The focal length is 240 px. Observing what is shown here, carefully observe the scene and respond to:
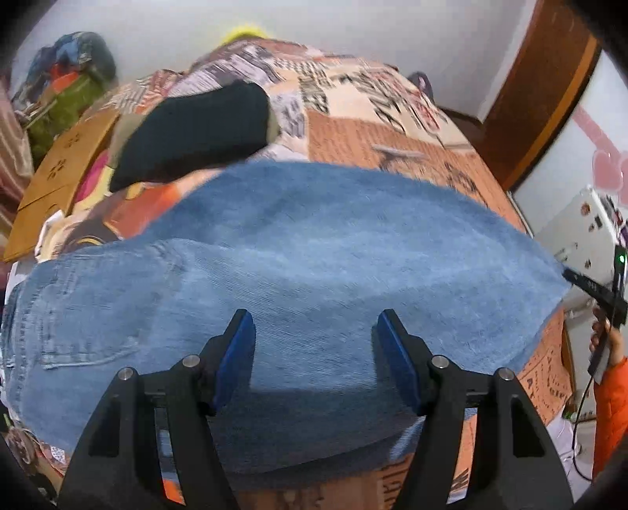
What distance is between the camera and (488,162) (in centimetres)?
138.3

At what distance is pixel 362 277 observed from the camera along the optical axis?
5.64 inches

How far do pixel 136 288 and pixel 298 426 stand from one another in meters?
0.13

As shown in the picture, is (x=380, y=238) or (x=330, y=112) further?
(x=330, y=112)

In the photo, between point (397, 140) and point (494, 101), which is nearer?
point (397, 140)

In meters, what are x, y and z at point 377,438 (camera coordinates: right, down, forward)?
(0.028, 0.083, 0.081)

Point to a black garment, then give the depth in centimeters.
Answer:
(196, 133), 27.7 centimeters

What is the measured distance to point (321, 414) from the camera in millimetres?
88

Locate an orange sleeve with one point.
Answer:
(612, 412)

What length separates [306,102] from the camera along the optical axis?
32.7 centimetres

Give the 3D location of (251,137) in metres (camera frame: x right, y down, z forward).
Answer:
(-0.081, -0.149, 0.278)

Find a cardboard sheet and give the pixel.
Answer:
[59, 177]

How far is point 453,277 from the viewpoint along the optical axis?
0.455ft

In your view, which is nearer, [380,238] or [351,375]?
[351,375]

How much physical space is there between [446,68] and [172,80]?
185.2 centimetres

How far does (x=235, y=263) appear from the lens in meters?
0.14

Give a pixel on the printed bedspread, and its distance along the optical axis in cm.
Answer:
(393, 133), 35.0 cm

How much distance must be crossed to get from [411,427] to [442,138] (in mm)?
495

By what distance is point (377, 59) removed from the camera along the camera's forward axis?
3.958ft

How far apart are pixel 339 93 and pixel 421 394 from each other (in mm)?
453

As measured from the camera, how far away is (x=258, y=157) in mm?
249
